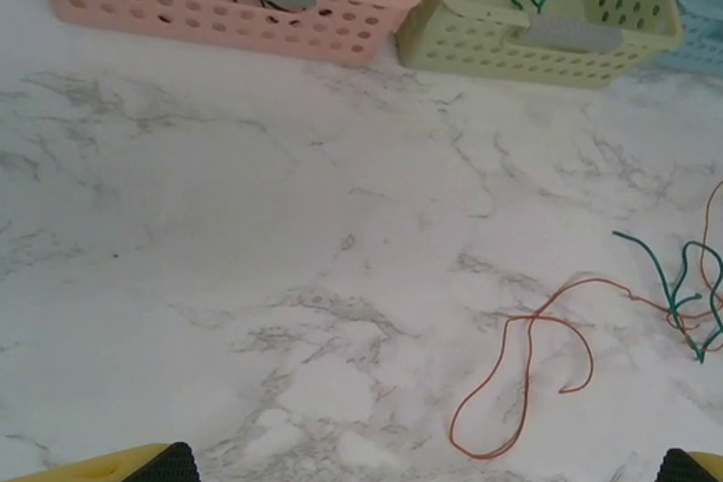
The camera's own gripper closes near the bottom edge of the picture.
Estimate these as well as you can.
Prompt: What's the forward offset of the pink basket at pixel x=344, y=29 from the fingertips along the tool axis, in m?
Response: ~0.317 metres

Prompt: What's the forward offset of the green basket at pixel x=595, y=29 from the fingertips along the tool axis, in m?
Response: ~0.346 metres

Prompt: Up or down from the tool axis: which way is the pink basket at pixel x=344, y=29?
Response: up

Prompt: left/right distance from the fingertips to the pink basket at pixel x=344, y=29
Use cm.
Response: left 5.8 centimetres

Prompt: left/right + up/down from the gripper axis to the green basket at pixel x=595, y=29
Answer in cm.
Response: right 11.0 centimetres, up 6.2 centimetres

